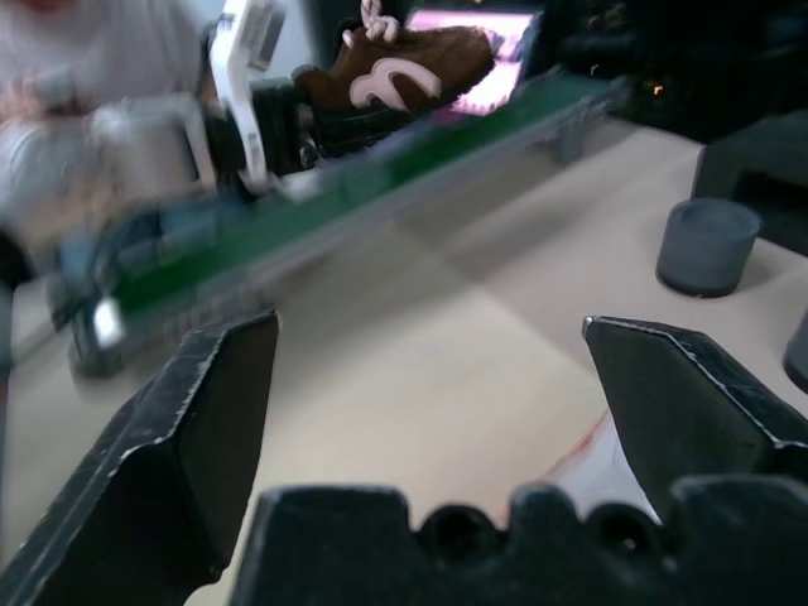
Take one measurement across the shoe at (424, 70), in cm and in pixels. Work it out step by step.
Actual size ≈ 12.2 cm
Opposite edges: (307, 70), (490, 70)
Size in the image = 490 - 307 = 183 px
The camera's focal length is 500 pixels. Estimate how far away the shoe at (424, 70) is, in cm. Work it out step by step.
Distance = focal length × actual size / size in the image = 500 × 12.2 / 183 = 33.3 cm
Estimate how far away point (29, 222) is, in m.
0.276
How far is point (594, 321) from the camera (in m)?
0.104
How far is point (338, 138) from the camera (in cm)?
33.7
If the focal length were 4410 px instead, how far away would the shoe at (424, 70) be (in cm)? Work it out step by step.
Distance = focal length × actual size / size in the image = 4410 × 12.2 / 183 = 294.0 cm
